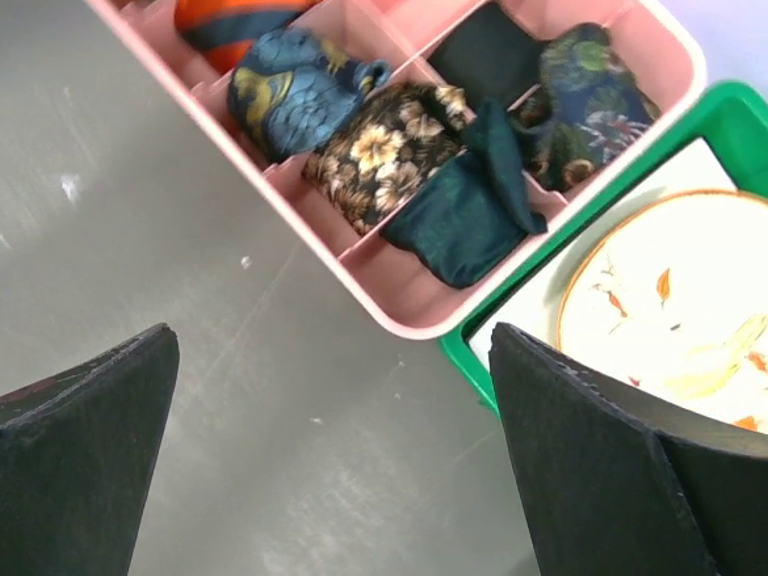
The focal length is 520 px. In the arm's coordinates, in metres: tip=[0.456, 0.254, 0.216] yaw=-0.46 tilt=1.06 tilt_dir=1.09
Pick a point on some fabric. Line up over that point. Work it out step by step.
Fabric: pixel (297, 89)
Spot straight below the gripper: (325, 349)
Gap right in the image ≈ -0.018 m
Gap up in the image ≈ 0.134 m
Image right, in the arm's axes = (cos(yaw), sin(yaw)) = (cos(-0.46), sin(-0.46)) = (0.896, -0.444)
Image up, in the arm's axes = (-sin(yaw), cos(yaw)) = (0.444, 0.896)
Move = gap right · image right + gap up · image up = -0.018 · (0.896, -0.444) + 0.134 · (0.444, 0.896) = (0.043, 0.128) m
Target = tip + move = (0.456, 0.254) + (0.043, 0.128) = (0.499, 0.382) m
Distance to move = √(0.043² + 0.128²) = 0.135 m
Lined up to begin with (within 0.02 m)? 0.135 ≥ 0.02, so no
